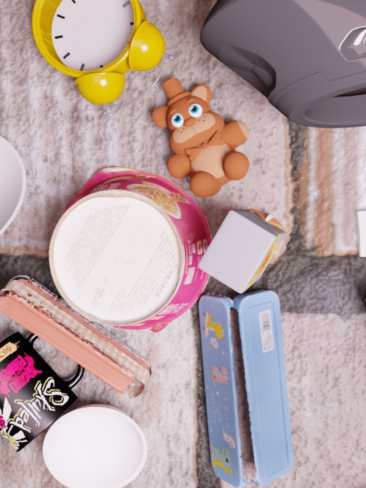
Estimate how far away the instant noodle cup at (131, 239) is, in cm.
65.2
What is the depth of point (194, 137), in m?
0.610
